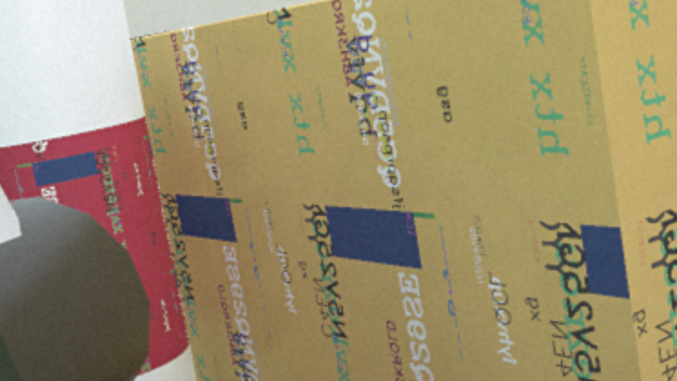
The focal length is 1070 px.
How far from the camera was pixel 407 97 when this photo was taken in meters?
0.380

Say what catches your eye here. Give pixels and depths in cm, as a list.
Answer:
- box (478, 234): 36.7 cm
- bottle (57, 87): 46.2 cm

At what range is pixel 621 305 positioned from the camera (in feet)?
1.060

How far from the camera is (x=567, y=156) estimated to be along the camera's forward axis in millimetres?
327

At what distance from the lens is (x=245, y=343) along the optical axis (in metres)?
0.522

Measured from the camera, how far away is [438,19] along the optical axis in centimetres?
35.8

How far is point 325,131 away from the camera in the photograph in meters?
0.425

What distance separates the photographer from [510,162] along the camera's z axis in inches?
13.63

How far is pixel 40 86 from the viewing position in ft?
1.510
